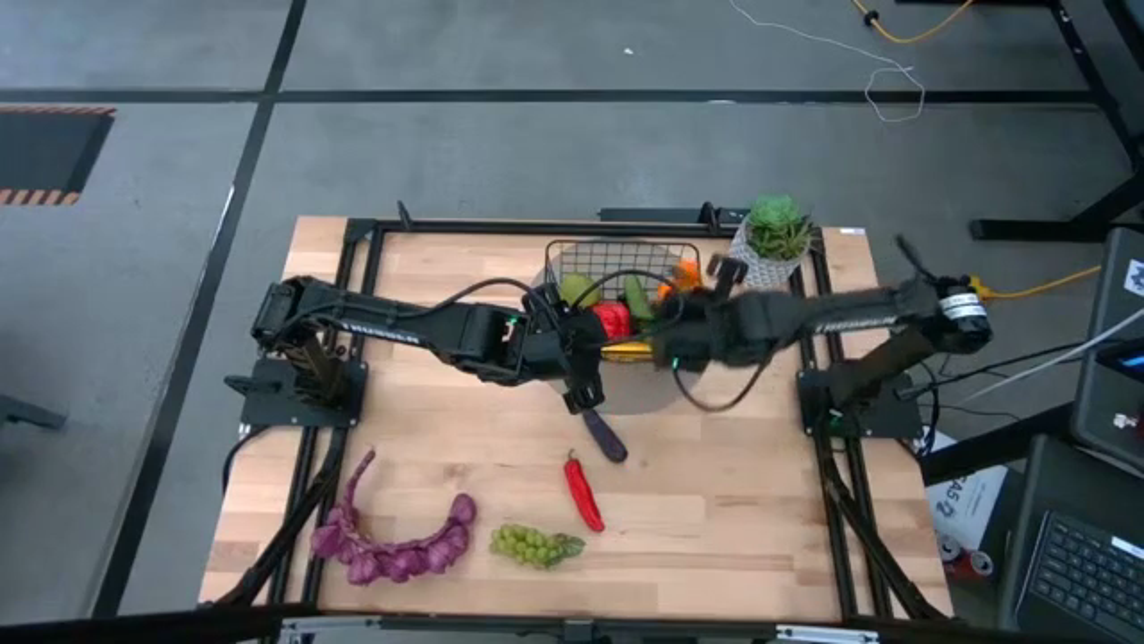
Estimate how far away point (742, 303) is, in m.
0.684
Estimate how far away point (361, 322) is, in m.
0.631
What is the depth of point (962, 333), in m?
0.649
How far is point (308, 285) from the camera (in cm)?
64.5
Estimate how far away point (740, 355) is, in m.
0.680
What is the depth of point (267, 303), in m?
0.681
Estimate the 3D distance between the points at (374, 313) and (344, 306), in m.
0.035
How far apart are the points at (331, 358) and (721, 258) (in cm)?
61.9
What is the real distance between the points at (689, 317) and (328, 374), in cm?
56.8
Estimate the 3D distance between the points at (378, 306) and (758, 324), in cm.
43.7
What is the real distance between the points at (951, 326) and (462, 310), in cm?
55.8
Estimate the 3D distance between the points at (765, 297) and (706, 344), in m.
0.093
